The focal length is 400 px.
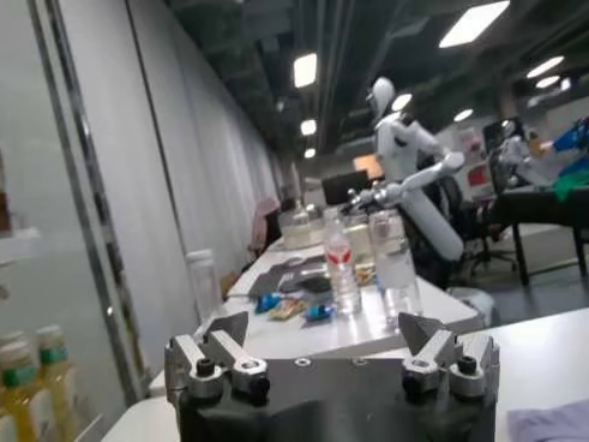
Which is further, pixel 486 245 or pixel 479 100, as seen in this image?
pixel 479 100

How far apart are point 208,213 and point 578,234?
321.7cm

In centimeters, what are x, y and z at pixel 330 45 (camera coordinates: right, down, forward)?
(52.7, -257.6, 582.8)

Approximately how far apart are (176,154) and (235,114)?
3744 mm

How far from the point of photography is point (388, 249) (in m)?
0.699

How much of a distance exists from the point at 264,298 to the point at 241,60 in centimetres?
552.2

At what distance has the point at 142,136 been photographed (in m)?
2.813

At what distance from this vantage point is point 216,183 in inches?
179.27

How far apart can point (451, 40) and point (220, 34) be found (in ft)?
10.996

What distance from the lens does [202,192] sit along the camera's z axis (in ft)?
12.776

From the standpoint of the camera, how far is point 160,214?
2.817 m

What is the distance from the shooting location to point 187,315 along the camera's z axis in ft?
9.518

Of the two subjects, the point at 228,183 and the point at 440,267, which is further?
the point at 228,183

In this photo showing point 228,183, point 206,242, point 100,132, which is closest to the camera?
point 100,132

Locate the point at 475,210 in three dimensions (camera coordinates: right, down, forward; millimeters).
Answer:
(1692, -95, 3670)

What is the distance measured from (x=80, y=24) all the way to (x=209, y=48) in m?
3.119

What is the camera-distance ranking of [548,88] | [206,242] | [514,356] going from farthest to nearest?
1. [548,88]
2. [206,242]
3. [514,356]

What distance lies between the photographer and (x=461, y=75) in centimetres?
723.4

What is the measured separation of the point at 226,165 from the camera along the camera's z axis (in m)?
5.277

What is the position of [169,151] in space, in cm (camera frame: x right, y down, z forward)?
(-103.7, -57.2, 330.4)

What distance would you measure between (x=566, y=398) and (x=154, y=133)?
309.6 centimetres

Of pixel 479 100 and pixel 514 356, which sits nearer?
pixel 514 356

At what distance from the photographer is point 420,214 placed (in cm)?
223.1
